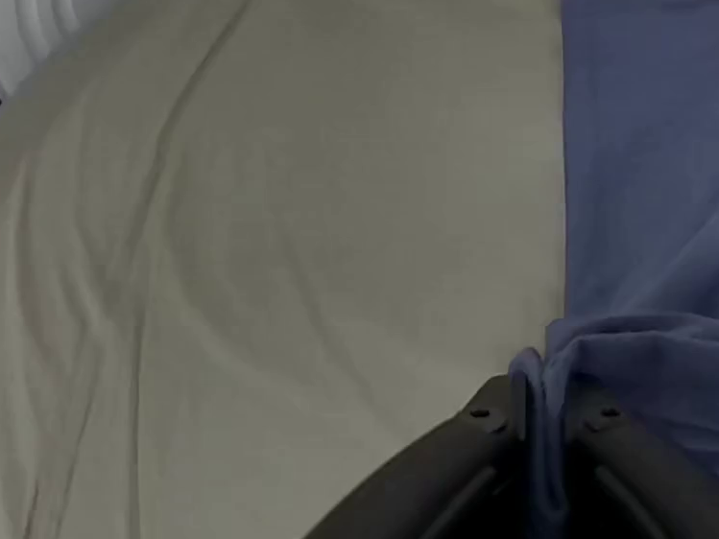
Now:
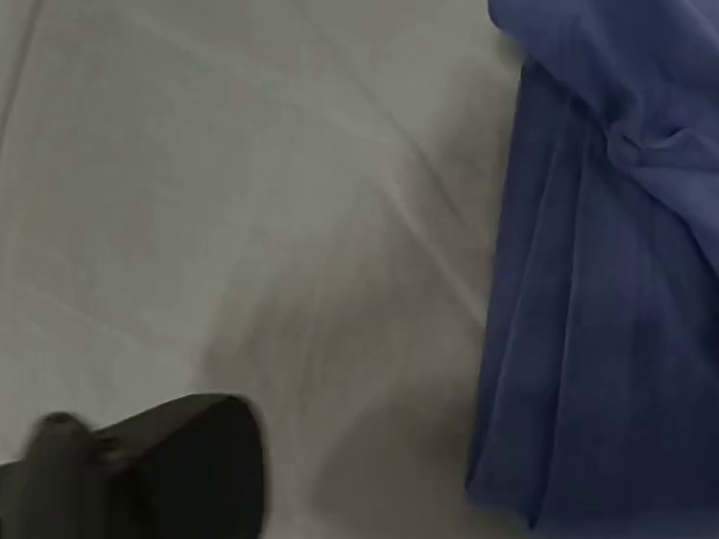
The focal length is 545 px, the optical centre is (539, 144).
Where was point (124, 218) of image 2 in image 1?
[261, 471]
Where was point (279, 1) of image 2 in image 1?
[342, 307]
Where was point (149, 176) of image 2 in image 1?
[274, 443]
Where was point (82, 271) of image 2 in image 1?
[237, 507]
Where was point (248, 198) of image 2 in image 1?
[345, 456]
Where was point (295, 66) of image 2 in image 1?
[361, 360]
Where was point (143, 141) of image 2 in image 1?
[265, 418]
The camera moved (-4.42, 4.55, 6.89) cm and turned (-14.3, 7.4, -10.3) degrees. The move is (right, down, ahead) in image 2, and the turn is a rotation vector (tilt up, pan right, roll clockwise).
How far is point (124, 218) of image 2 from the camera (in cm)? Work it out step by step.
Match in image 1: (261, 471)
Lens distortion: too large to triangulate
Estimated depth: about 12.5 cm
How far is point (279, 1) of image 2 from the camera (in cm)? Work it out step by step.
Match in image 1: (342, 307)
Lens distortion: too large to triangulate
Estimated depth: about 16.8 cm
